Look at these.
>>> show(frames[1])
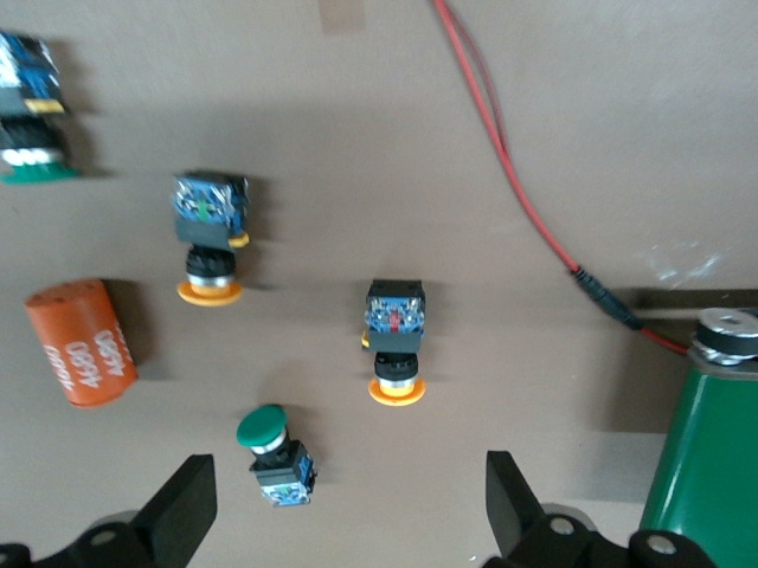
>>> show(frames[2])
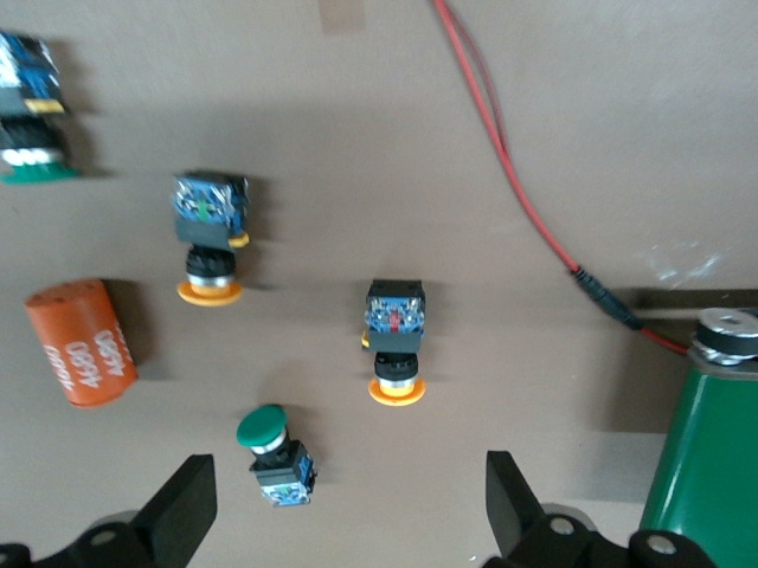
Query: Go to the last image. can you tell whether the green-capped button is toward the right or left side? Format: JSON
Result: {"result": "left"}
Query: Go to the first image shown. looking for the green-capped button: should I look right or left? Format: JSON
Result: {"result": "left"}
